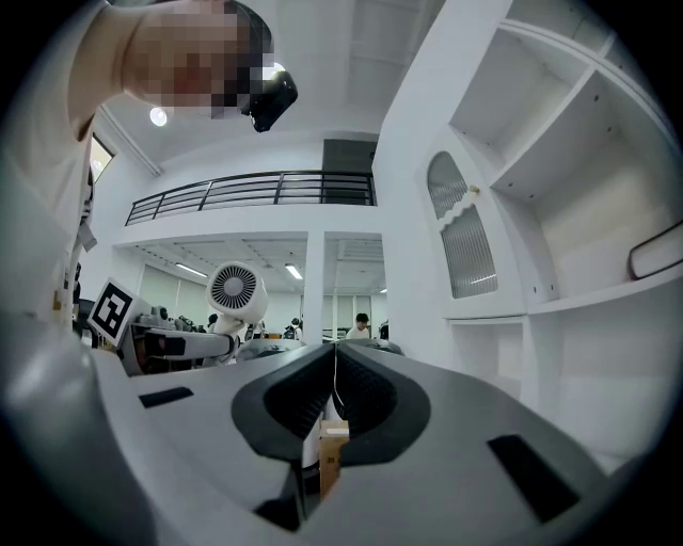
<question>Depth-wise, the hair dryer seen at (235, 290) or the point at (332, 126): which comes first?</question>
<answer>the hair dryer seen at (235, 290)</answer>
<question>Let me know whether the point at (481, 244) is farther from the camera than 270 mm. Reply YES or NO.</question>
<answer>YES</answer>
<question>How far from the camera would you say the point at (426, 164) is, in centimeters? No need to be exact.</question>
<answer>around 57 cm</answer>
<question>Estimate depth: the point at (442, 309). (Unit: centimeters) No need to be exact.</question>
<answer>around 50 cm</answer>
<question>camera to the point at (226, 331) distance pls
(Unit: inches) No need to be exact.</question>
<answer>around 7 in</answer>
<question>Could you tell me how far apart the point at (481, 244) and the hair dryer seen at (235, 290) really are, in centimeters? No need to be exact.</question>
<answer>around 54 cm</answer>
